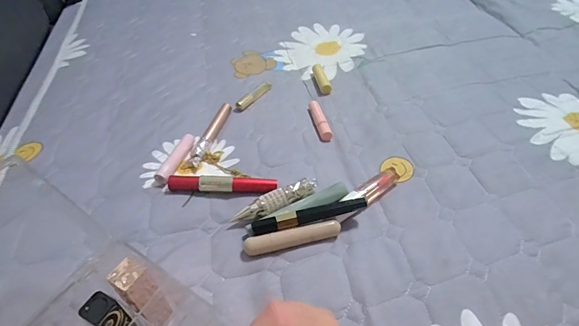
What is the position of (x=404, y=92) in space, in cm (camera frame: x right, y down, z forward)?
(19.0, -11.6, 58.9)

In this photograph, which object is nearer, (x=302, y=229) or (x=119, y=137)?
(x=302, y=229)

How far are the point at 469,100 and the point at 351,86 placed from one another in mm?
185

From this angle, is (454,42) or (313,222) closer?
(313,222)

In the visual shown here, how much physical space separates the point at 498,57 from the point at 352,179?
1.391 feet

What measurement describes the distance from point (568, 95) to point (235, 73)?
54.3cm

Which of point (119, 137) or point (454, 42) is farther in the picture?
point (454, 42)

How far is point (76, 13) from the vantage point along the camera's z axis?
79.2cm

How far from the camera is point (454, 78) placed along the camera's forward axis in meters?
0.604

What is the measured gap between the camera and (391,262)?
0.366m

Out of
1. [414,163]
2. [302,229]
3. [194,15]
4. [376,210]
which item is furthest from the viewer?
[194,15]

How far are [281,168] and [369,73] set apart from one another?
0.281 metres

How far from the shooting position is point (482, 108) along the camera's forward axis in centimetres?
54.7

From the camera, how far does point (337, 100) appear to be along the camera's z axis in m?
0.569

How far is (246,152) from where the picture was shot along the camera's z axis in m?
0.483

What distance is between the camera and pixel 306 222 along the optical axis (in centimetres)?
37.6

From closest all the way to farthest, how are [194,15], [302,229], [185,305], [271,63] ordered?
[185,305]
[302,229]
[271,63]
[194,15]

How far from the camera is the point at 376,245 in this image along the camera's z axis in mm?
381

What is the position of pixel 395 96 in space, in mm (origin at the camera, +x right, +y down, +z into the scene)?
(173, -109, 579)

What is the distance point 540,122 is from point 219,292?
50.3cm

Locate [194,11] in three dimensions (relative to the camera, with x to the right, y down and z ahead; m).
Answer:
(-0.205, -0.328, 0.768)

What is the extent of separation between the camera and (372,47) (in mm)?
696

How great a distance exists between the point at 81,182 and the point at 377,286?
367 millimetres
